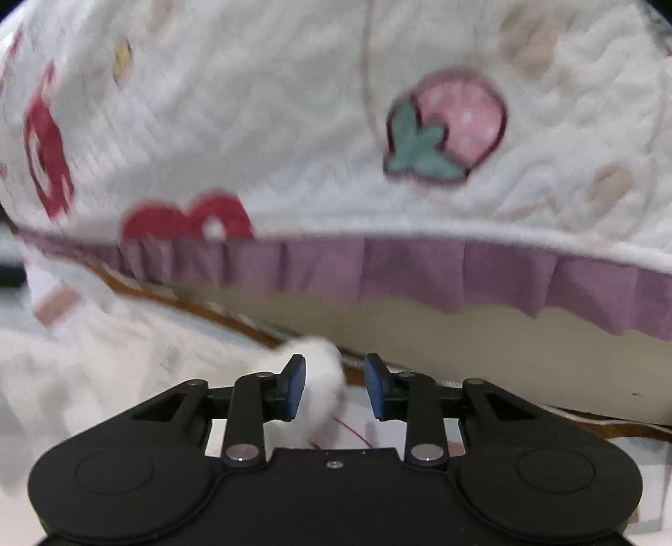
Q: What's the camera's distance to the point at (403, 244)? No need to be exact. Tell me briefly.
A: In camera coordinates, the point at (403, 244) has a depth of 19 centimeters.
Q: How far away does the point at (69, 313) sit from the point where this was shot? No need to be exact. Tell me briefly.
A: The distance from the camera to the point at (69, 313) is 26 centimeters.
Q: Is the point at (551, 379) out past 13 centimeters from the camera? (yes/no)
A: yes
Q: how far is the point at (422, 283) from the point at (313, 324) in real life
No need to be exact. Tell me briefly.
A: The point at (313, 324) and the point at (422, 283) are 10 centimeters apart.
